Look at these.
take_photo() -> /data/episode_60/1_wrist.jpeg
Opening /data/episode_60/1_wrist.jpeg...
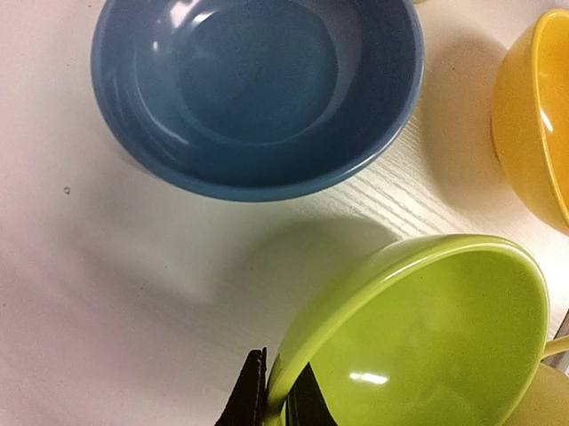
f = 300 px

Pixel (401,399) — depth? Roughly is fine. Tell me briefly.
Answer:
Pixel (401,399) sits 11 centimeters from the camera.
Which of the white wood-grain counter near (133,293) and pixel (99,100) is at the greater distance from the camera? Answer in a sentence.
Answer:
Depth comparison of the white wood-grain counter near (133,293) and pixel (99,100): the farther is the white wood-grain counter near (133,293).
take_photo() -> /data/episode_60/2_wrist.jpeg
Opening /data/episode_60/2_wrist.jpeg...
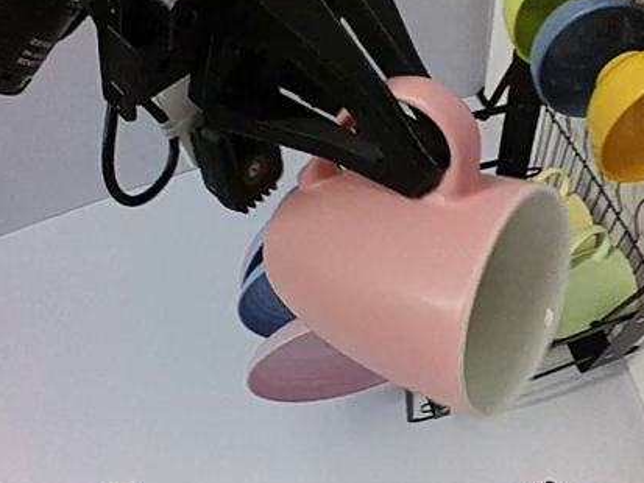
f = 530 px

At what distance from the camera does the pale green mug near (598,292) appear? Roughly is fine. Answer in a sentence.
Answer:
The z-distance from the camera to the pale green mug near (598,292) is 46 centimeters.
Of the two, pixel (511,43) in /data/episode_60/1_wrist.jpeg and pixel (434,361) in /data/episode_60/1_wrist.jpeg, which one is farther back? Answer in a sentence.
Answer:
From the camera's viewpoint, the farther of pixel (511,43) in /data/episode_60/1_wrist.jpeg and pixel (434,361) in /data/episode_60/1_wrist.jpeg is pixel (511,43) in /data/episode_60/1_wrist.jpeg.
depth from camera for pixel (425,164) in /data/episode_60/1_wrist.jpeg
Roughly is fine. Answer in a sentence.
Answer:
The image puts pixel (425,164) in /data/episode_60/1_wrist.jpeg at a depth of 13 centimeters.
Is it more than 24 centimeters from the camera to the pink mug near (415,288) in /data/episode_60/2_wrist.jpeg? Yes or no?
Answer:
No.
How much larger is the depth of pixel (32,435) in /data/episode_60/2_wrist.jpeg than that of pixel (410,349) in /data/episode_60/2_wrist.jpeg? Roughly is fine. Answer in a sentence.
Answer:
The range offset of pixel (32,435) in /data/episode_60/2_wrist.jpeg beyond pixel (410,349) in /data/episode_60/2_wrist.jpeg is 51 centimeters.
